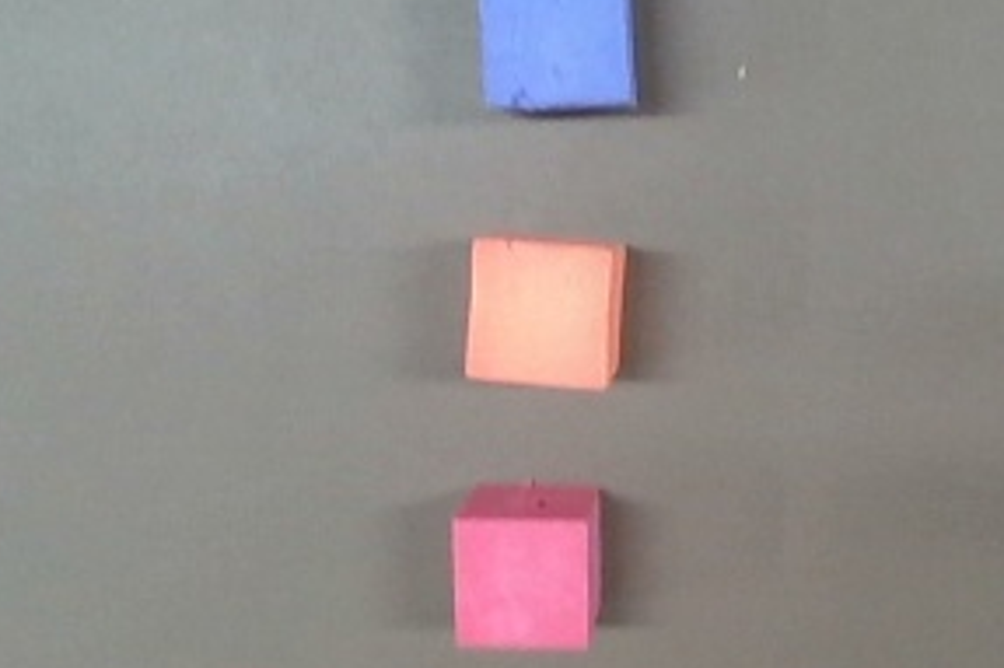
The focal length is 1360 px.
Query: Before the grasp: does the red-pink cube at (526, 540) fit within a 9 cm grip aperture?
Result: yes
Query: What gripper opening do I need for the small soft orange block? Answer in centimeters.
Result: 6.5 cm
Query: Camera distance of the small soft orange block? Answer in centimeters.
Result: 58.6 cm
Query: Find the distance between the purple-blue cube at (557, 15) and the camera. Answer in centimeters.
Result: 56.6 cm
